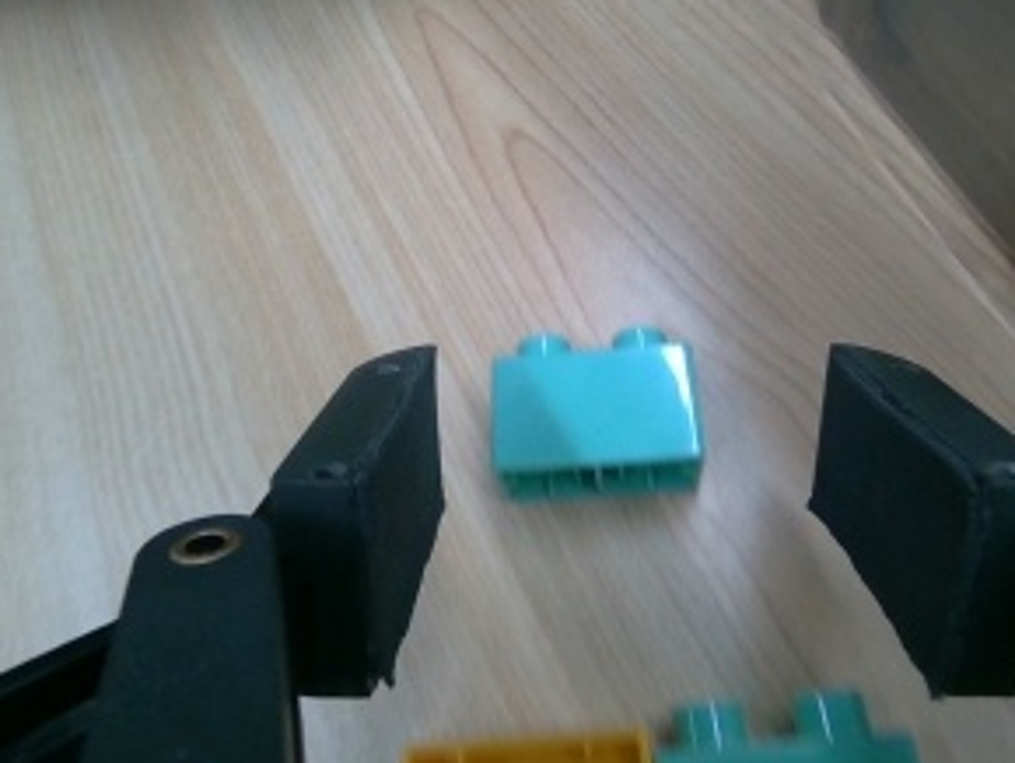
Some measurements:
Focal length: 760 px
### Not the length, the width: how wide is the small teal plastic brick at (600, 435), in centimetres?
~3.1 cm

